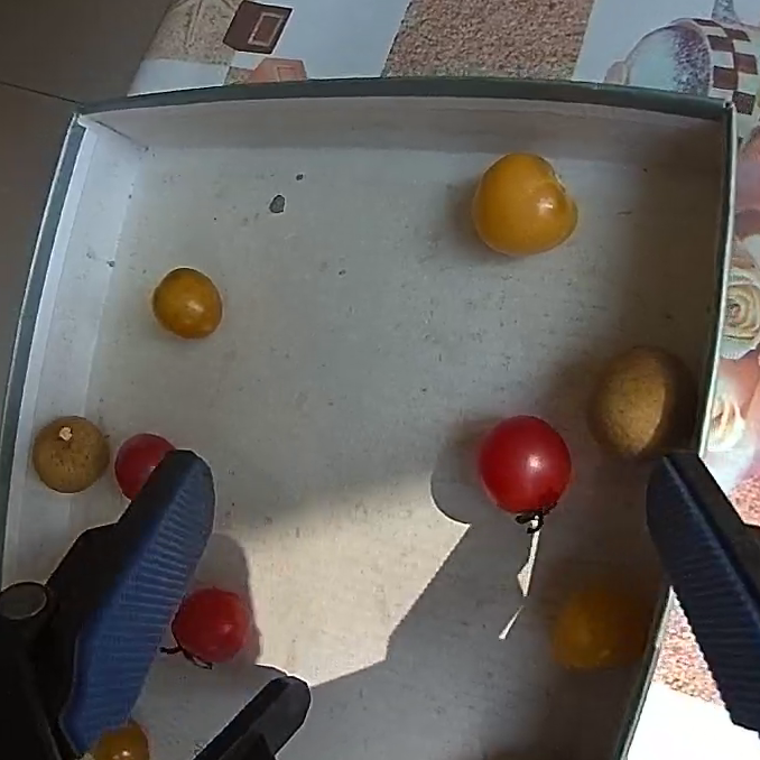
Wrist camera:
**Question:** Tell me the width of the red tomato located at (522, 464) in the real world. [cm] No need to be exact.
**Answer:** Best guess: 2 centimetres.

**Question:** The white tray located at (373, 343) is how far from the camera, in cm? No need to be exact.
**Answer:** Close to 19 centimetres.

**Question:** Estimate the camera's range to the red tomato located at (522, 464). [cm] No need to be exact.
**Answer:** Looks like 15 centimetres.

